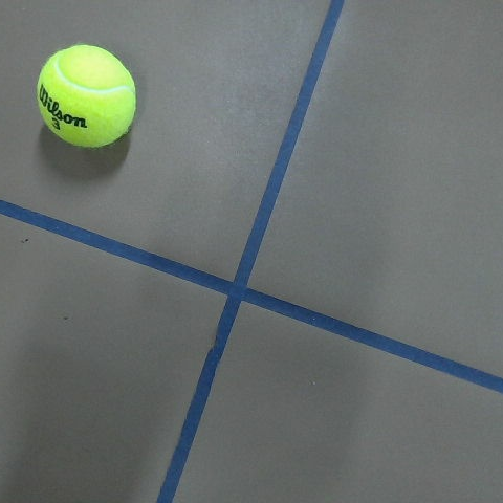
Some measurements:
[request] distance camera the ball near (87, 100)
Round it. Reply in plain English.
[reply] Roughly 31 centimetres from the viewpoint.
[request] Tell me how wide the ball near (87, 100) is. Round it. Reply in plain English.
[reply] Roughly 6 centimetres.
